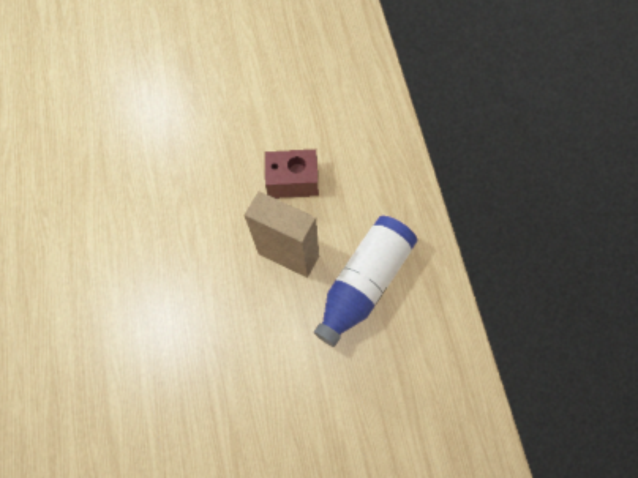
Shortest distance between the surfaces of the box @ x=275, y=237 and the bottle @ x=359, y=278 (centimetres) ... 4
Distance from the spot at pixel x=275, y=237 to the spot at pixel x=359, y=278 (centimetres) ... 11
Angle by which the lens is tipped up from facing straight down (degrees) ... 21
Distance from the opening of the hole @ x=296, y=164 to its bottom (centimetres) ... 2
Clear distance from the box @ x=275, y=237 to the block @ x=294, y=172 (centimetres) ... 5
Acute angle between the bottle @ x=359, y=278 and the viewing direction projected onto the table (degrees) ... 38
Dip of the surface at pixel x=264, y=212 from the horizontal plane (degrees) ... 1
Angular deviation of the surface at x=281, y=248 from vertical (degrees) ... 0
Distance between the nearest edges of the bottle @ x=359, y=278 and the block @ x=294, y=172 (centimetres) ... 9
